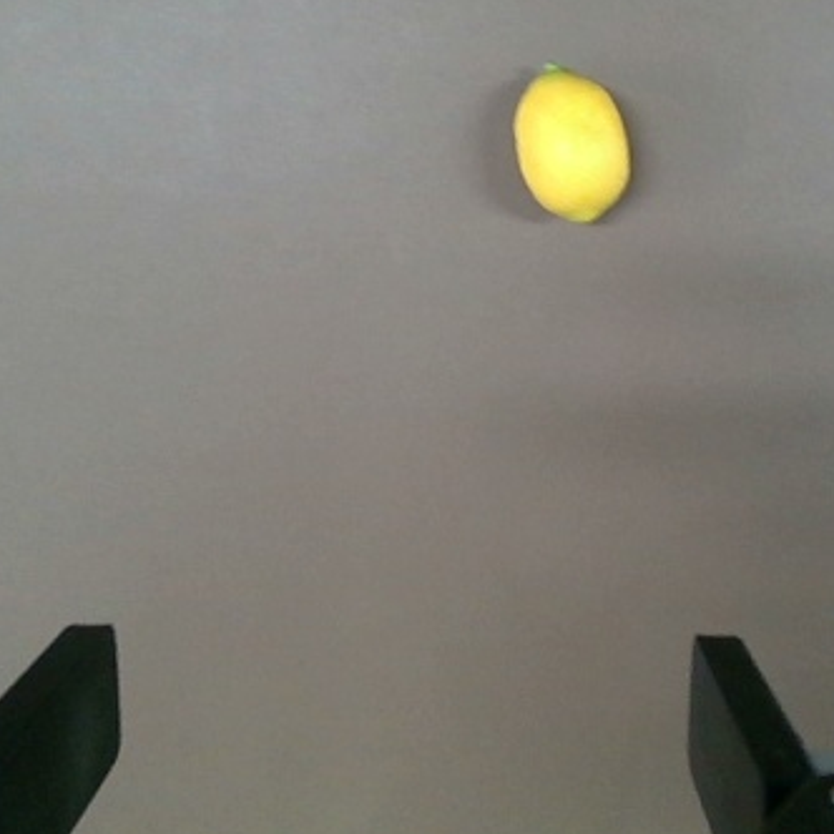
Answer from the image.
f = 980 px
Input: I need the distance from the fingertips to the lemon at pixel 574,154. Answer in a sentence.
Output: The gap from the gripper tips to the lemon at pixel 574,154 is around 41.8 cm.
